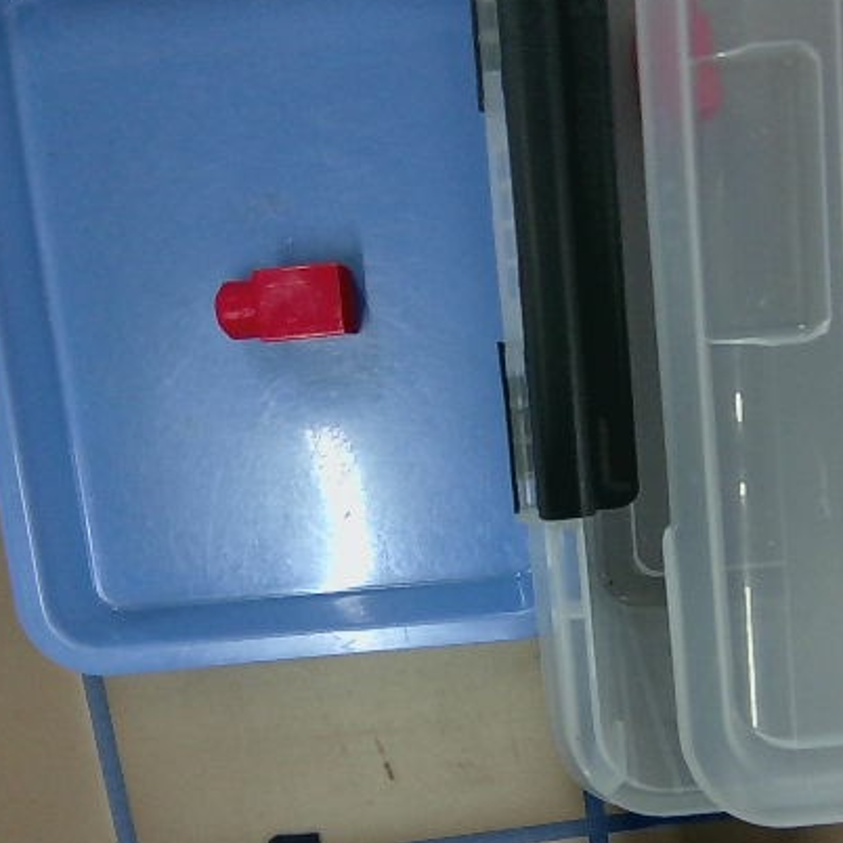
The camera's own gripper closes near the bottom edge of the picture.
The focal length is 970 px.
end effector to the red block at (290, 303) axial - 28 centimetres
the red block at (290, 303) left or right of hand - left
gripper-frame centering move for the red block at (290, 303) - 13 centimetres left; 11 centimetres up
